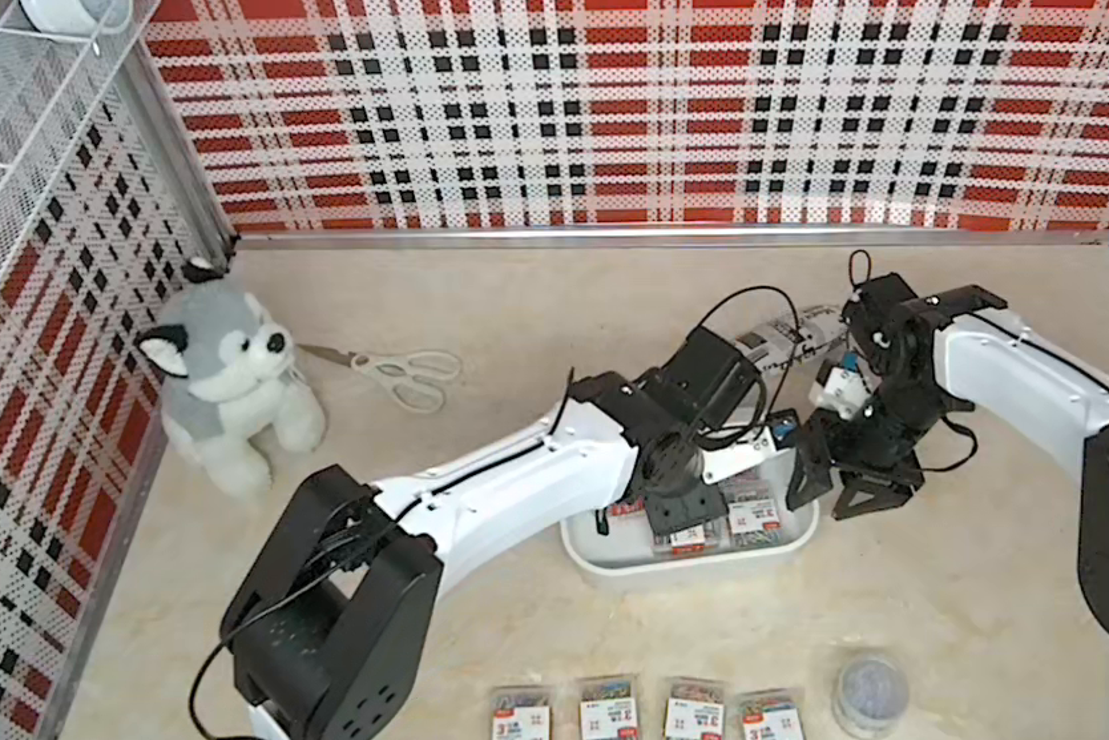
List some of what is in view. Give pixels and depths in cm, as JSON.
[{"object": "round clear paper clip box", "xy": [871, 688], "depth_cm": 84.6}, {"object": "grey white husky plush", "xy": [238, 401], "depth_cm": 93.6}]
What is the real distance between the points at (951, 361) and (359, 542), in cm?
42.8
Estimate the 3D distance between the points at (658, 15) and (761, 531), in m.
0.55
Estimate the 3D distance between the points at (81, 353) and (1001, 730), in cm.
95.5
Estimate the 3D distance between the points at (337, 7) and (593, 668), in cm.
72.2
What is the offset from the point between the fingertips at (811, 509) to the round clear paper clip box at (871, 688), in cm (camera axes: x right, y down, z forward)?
3.7, 14.0, -8.6
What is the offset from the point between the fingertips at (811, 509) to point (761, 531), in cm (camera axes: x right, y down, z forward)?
-4.7, 2.4, 1.4
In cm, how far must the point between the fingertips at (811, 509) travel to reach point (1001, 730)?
25.0
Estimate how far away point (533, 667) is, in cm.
89.0
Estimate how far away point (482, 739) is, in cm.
83.8
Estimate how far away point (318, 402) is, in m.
1.06
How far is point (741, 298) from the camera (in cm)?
76.4
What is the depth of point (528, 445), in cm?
59.9
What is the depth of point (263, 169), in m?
1.20
